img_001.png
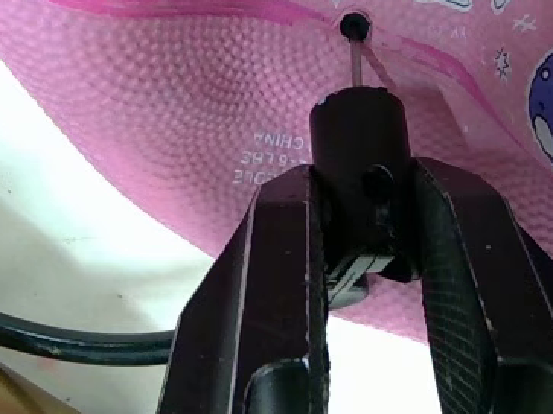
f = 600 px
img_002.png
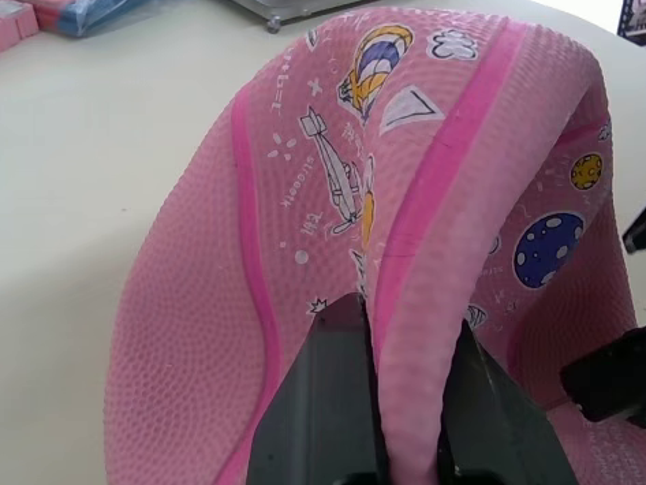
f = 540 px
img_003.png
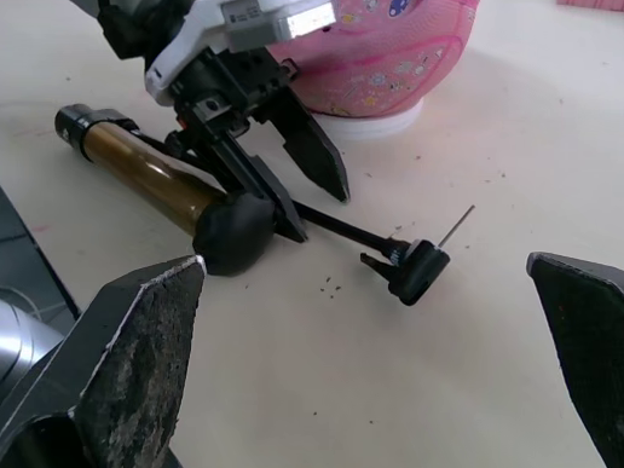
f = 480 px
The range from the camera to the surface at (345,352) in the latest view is 20.9 centimetres.
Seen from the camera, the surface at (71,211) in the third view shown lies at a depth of 29.0 centimetres.
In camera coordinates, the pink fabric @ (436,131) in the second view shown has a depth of 7.1 centimetres.
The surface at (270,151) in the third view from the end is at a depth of 11.7 centimetres.
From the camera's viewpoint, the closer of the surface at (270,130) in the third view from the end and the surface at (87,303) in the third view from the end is the surface at (270,130) in the third view from the end.
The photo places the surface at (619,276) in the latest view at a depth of 7.8 centimetres.
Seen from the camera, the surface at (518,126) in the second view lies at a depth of 7.2 centimetres.
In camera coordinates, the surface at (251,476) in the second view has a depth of 6.0 centimetres.
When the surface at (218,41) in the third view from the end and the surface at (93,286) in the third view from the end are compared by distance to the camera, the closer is the surface at (218,41) in the third view from the end.
